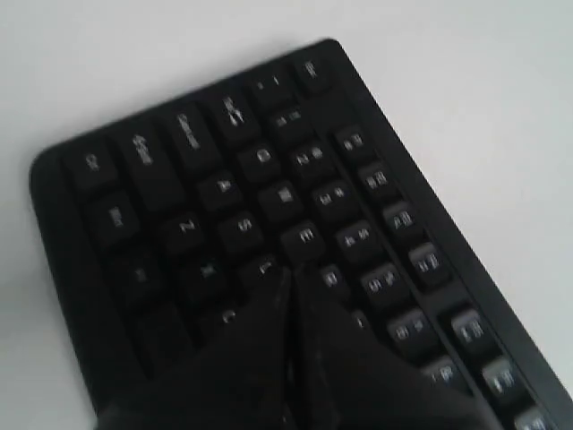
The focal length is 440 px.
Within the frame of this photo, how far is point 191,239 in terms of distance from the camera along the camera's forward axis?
161 mm

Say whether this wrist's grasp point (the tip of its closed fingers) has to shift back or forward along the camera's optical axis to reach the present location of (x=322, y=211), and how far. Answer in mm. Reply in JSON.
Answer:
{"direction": "forward", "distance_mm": 46}

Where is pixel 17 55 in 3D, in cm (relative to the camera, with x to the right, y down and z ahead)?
(-12.0, -6.3, 19.9)

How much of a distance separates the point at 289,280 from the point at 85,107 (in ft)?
0.458

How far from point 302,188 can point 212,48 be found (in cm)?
8.8

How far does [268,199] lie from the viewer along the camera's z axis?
0.167 meters

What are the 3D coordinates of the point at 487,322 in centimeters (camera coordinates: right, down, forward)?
(7.1, 4.4, 15.7)

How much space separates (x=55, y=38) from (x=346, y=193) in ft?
0.495

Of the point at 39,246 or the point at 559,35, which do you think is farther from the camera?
the point at 559,35

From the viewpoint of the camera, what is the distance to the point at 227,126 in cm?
17.5

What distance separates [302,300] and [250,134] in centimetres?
9.5

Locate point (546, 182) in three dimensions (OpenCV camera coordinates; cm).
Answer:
(11.7, -0.7, 20.1)

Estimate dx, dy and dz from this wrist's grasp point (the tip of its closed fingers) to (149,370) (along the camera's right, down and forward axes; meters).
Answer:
(-0.047, 0.024, 0.029)

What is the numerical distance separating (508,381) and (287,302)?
10.2 cm

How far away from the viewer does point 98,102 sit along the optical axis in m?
0.196

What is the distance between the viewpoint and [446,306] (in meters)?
0.160

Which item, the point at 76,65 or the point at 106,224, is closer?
the point at 106,224

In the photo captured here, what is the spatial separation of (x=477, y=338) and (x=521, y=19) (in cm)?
16.7

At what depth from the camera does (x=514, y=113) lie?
210mm

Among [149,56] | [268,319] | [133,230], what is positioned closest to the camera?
[268,319]

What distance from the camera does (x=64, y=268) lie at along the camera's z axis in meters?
0.161

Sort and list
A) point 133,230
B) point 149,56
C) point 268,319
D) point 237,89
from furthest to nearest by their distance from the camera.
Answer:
point 149,56 > point 237,89 > point 133,230 > point 268,319

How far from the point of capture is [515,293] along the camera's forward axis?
18.4 cm

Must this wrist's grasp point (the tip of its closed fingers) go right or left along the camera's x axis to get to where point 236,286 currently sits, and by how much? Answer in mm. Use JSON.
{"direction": "left", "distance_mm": 19}

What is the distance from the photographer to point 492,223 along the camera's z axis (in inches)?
7.63

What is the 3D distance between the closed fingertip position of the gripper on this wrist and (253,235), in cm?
4.8
